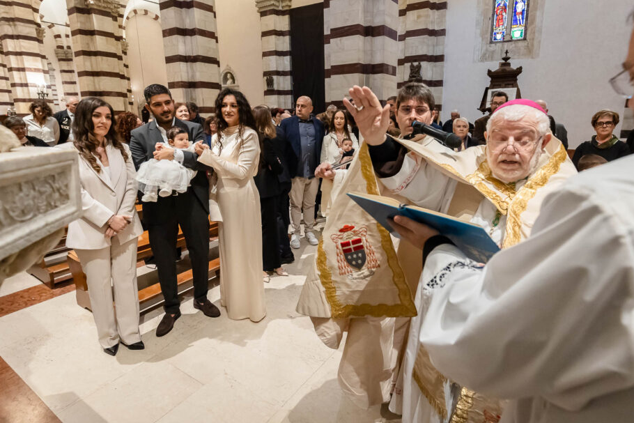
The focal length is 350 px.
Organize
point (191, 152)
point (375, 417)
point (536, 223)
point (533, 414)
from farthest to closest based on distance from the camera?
point (191, 152) → point (375, 417) → point (533, 414) → point (536, 223)

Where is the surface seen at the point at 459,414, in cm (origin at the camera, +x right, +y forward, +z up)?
(58, 146, -83)

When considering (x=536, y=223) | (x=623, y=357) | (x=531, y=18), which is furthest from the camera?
(x=531, y=18)

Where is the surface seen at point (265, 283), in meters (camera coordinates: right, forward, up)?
(-0.61, 4.07, -0.83)

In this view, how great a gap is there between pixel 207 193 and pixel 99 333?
4.54 ft

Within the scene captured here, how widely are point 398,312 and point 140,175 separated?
6.90ft

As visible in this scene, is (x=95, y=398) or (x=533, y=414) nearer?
(x=533, y=414)

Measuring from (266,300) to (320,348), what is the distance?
98 centimetres

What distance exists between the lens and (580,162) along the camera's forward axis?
315 centimetres

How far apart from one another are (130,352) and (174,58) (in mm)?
6584

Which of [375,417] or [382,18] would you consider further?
[382,18]

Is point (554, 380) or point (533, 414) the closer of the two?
point (554, 380)

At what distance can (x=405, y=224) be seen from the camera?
42.3 inches

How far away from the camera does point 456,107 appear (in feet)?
33.3

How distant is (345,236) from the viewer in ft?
6.03

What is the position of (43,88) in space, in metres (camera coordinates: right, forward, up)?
(-9.14, 11.47, 4.10)

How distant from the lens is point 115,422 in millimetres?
2079

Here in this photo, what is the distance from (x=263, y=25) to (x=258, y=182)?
29.7 feet

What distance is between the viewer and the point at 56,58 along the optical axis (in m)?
17.0

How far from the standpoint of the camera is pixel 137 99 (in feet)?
52.5

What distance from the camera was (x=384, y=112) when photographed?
1699 millimetres

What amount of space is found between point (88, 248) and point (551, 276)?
273cm

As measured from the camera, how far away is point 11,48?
10.7 metres
